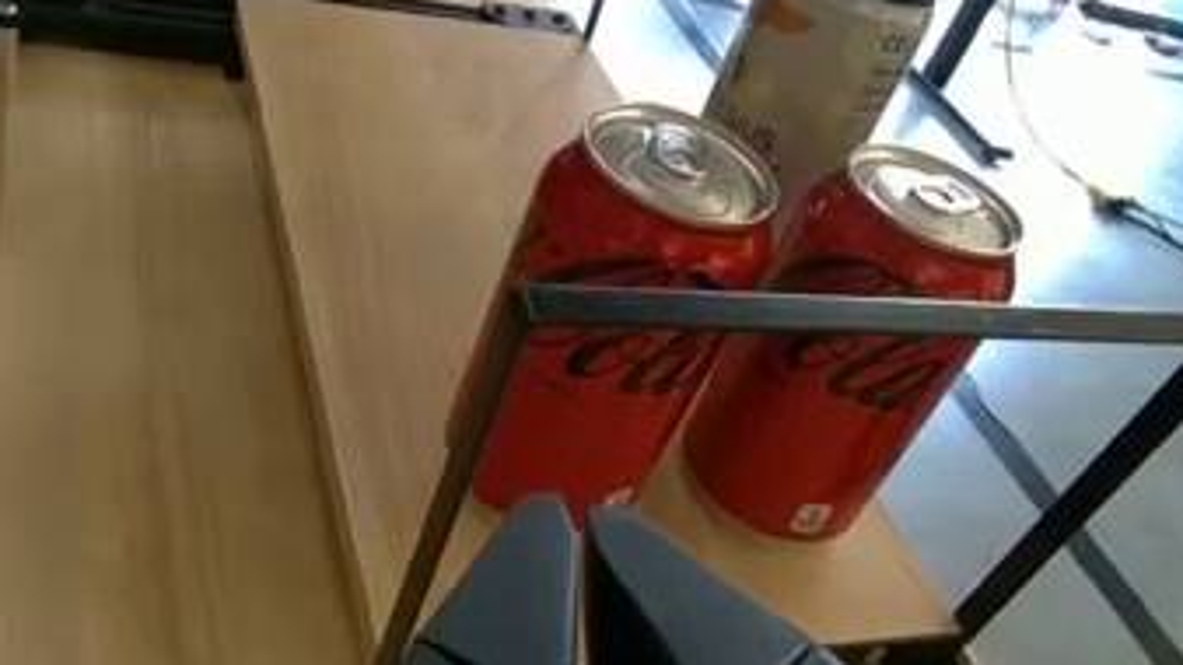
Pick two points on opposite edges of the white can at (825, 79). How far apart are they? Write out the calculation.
True size ≈ 5.1 cm
Opposite edges: (739, 36), (883, 108)
Size in the image = √((883 − 739)² + (108 − 36)²) = 161 px
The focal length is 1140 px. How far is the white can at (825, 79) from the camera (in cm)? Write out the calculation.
Distance = focal length × true size / size in the image = 1140 × 5.1 / 161 = 36.1 cm
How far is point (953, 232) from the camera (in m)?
0.307
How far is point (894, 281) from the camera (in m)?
0.308
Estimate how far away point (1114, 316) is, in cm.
27.1
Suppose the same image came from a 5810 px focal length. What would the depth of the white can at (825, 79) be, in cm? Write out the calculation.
Distance = focal length × true size / size in the image = 5810 × 5.1 / 161 = 184.0 cm
